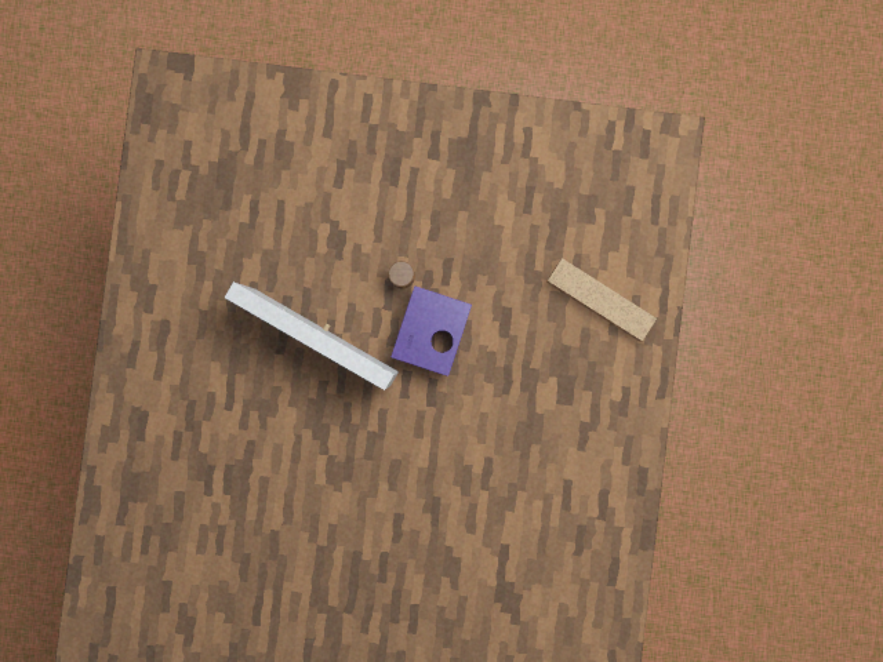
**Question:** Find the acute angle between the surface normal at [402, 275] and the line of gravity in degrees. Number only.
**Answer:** 1

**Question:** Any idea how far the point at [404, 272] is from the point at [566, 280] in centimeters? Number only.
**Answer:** 21

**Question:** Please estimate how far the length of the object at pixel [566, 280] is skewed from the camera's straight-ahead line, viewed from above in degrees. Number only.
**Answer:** 58

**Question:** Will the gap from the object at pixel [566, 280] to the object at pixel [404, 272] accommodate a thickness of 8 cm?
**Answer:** yes

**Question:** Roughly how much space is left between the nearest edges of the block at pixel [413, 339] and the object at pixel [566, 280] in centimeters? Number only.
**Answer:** 11

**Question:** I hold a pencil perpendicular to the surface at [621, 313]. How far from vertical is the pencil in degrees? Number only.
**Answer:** 0

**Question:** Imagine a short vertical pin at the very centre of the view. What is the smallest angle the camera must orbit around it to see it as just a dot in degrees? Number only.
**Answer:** 1

